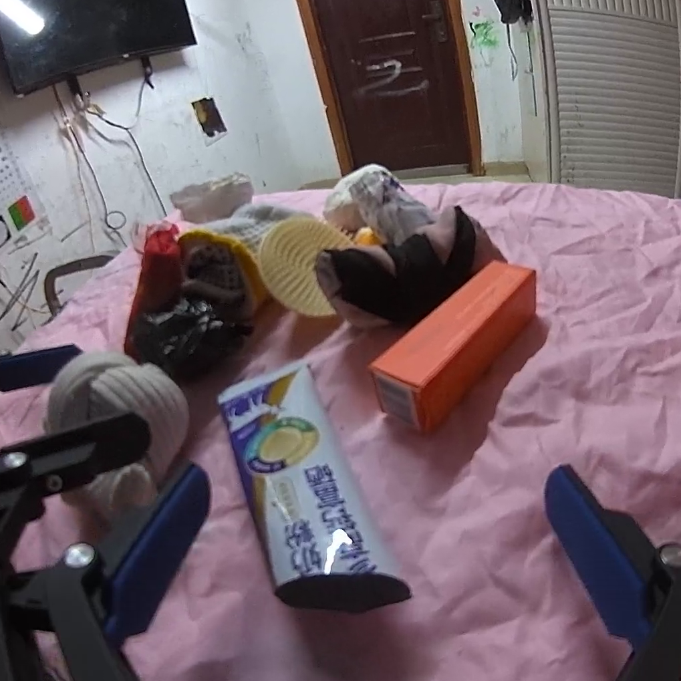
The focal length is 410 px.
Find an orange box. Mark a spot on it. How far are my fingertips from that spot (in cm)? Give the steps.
Where the fingertips would meet: at (380, 472), depth ~ 12.9 cm
Orange box: at (423, 376), depth ~ 13.4 cm
Forward = object depth - fingertip depth = 13.4 - 12.9 = 0.5 cm
Right of the fingertips ~ 1.4 cm
Down from the fingertips ~ -3.1 cm
Total distance = sqrt(forward**2 + right**2 + down**2) = sqrt(0.5**2 + 1.4**2 + (-3.1)**2) = 3.4 cm
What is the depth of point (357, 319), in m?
0.18
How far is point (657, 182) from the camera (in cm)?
157.8
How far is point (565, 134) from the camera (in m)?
1.55
